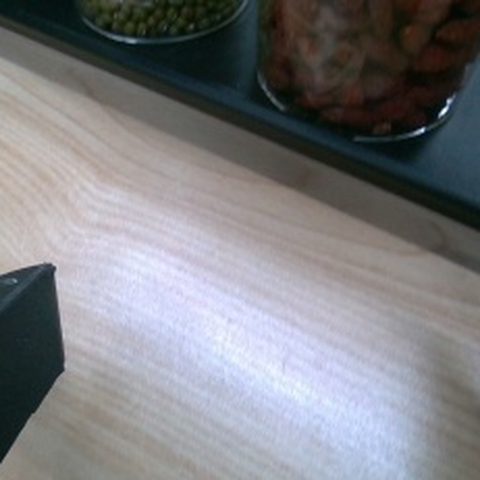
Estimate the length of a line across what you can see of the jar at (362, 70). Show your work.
True span ≈ 5.5 cm
Opposite edges: (258, 70), (464, 70)
Apparent span = 464 - 258 = 206 px
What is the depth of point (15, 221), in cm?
13.1
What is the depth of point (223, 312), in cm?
11.4
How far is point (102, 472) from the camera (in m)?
0.097
